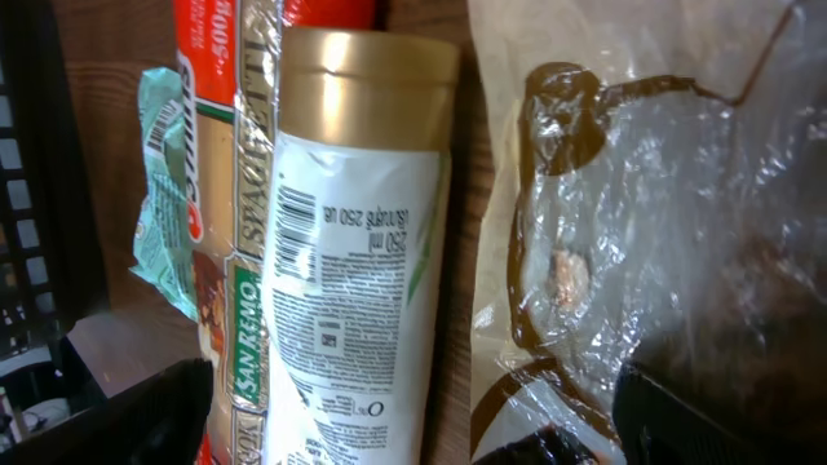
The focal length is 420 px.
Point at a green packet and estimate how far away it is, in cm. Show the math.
Pixel: (162, 249)
Opposite edges: (149, 70), (164, 296)
Apparent span = sqrt((164 - 149)**2 + (296 - 70)**2) = 226 px
True span ~ 12.9 cm
Depth = focal length * true span / apparent span = 420 * 12.9 / 226 = 24.0 cm
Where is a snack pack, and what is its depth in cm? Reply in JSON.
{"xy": [653, 238], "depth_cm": 9.9}
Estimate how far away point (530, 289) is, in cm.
11.9
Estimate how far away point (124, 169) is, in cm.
33.7
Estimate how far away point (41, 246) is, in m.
0.398
